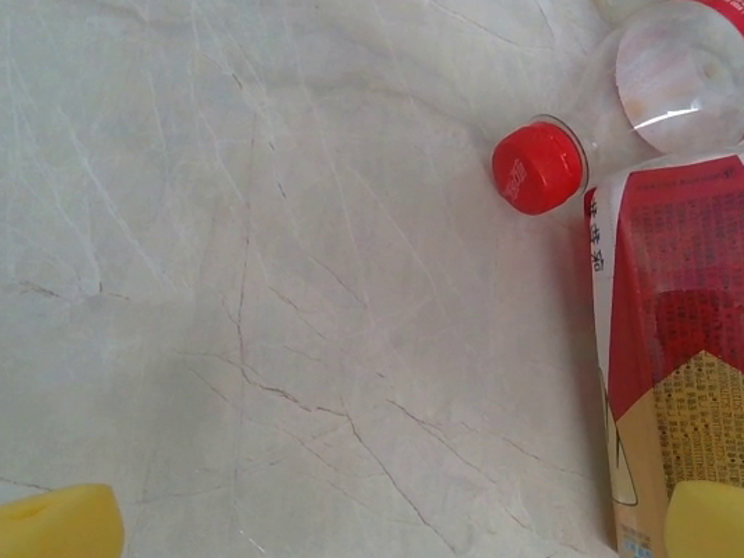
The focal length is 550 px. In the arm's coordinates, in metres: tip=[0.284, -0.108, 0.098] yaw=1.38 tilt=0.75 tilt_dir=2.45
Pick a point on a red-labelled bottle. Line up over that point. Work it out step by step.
Red-labelled bottle: pixel (689, 75)
Going straight down, the gripper lands at: (281, 469)
Error right in the image ≈ 0.125 m
Error up in the image ≈ 0.131 m
Image right, in the arm's axes = (cos(yaw), sin(yaw)) = (cos(1.38), sin(1.38)) = (0.190, 0.982)
Image up, in the arm's axes = (-sin(yaw), cos(yaw)) = (-0.982, 0.190)
Move = error right × image right + error up × image up = 0.125 × (0.190, 0.982) + 0.131 × (-0.982, 0.190) = (-0.105, 0.148) m
Target = tip + move = (0.284, -0.108) + (-0.105, 0.148) = (0.179, 0.040) m
Length of the move = √((-0.105)² + 0.148²) = 0.181 m
Lined up before the move (within 0.02 m)? 0.181 ≥ 0.02, so no
